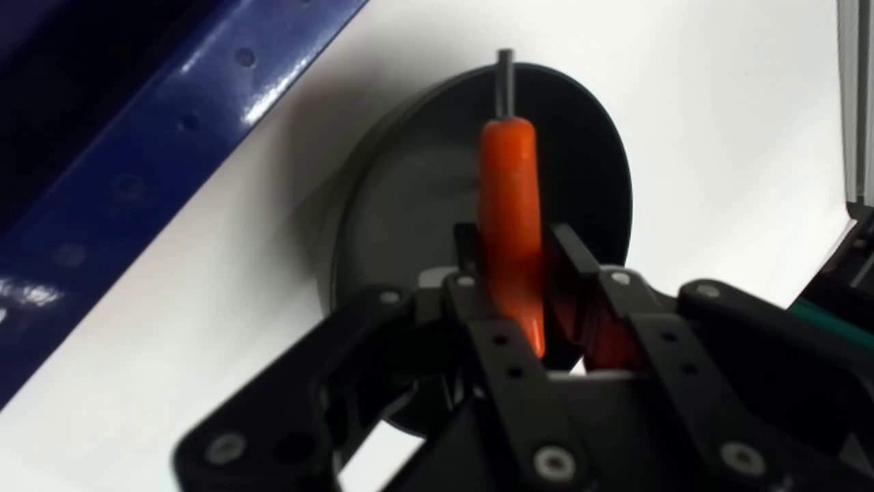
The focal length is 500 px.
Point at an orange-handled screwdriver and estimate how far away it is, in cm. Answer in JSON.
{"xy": [508, 141], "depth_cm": 14.8}
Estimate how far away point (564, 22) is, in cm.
22.0
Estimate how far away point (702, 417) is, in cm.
7.6
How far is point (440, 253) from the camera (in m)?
0.228
